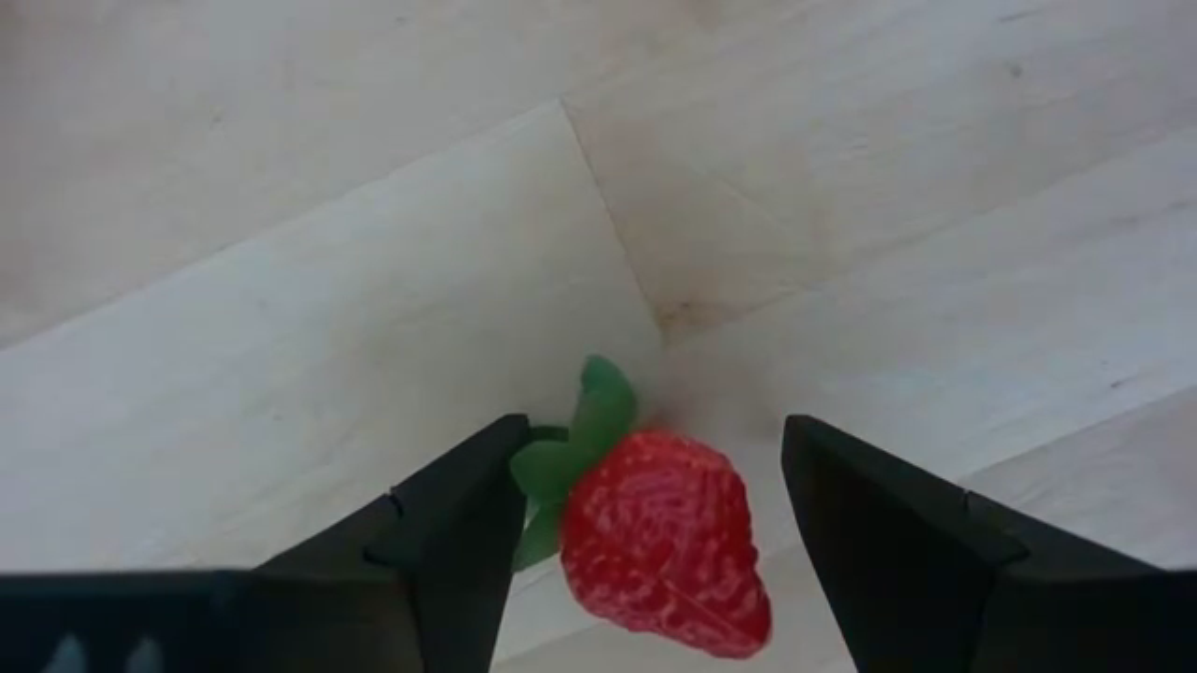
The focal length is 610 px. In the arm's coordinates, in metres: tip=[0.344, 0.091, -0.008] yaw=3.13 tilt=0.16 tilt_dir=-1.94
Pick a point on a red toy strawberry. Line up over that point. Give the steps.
Red toy strawberry: pixel (664, 544)
Spot straight below the gripper: (659, 447)
Error right in the image ≈ -0.003 m
Error up in the image ≈ -0.006 m
Image right, in the arm's axes = (cos(yaw), sin(yaw)) = (cos(3.13), sin(3.13)) = (-1.000, 0.012)
Image up, in the arm's axes = (-sin(yaw), cos(yaw)) = (-0.012, -1.000)
Move = error right × image right + error up × image up = -0.003 × (-1.000, 0.012) + (-0.006) × (-0.012, -1.000) = (0.003, 0.006) m
New position = tip + move = (0.344, 0.091) + (0.003, 0.006) = (0.347, 0.097) m
Length of the move = √(0.003² + 0.006²) = 0.007 m
Lined up before the move (within 0.02 m)? 0.007 < 0.02, so yes
